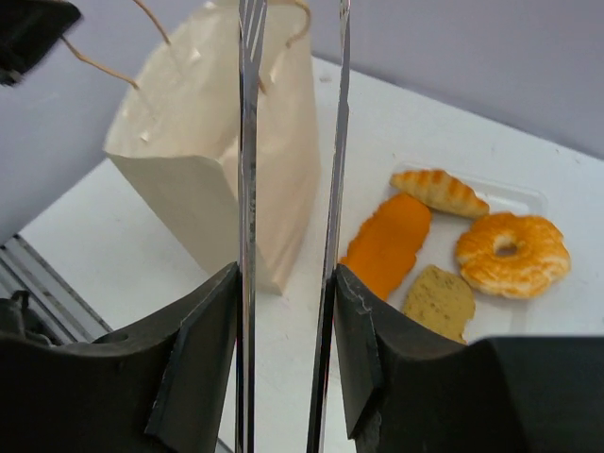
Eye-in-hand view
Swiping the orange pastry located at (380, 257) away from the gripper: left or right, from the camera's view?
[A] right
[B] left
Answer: [A]
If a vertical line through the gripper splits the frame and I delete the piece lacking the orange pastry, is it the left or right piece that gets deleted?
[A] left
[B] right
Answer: [A]
